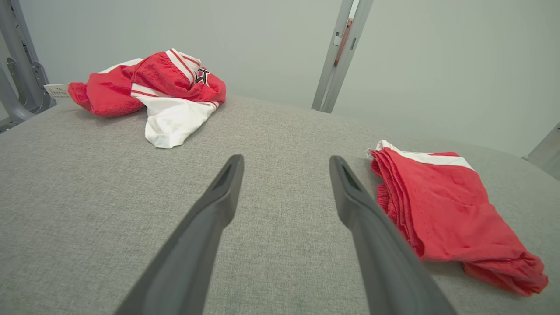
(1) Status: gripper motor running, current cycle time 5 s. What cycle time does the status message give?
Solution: 5 s
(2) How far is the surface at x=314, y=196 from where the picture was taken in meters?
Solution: 0.243m.
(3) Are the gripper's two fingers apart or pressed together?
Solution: The gripper's two fingers are apart.
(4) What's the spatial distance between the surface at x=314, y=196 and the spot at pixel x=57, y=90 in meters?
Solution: 0.383m.
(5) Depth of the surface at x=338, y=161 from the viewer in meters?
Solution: 0.099m.
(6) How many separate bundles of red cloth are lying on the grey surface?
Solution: There are two bundles of red cloth.
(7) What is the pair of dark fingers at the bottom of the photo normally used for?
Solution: They are used for gripping and picking up objects.
